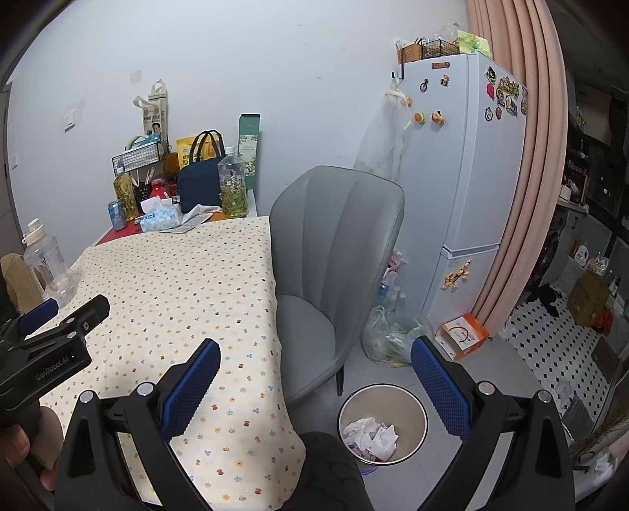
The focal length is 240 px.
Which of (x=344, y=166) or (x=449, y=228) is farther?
(x=344, y=166)

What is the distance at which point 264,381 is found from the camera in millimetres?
292

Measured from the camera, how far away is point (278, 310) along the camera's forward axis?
2.692 ft

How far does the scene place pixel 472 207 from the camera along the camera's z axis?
802mm

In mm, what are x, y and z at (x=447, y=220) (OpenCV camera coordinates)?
(558, -204, 883)

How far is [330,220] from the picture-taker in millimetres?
734

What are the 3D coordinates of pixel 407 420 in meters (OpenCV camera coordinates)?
(0.282, 0.453, 0.587)

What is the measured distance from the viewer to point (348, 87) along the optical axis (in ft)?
3.039

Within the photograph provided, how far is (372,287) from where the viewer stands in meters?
0.545

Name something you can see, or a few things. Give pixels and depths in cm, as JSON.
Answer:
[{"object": "bin", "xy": [381, 418], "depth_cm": 67.1}, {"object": "grey chair", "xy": [338, 252], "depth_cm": 71.6}]

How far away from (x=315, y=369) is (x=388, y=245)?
38.4 centimetres

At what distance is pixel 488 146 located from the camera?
662 millimetres

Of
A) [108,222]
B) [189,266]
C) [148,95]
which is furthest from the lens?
[108,222]

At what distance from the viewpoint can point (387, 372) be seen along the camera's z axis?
3.520 ft

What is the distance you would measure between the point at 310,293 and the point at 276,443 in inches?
25.06

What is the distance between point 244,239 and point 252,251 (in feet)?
0.244

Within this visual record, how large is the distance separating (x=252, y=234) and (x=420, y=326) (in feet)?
2.576

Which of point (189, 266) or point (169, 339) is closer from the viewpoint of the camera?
point (169, 339)
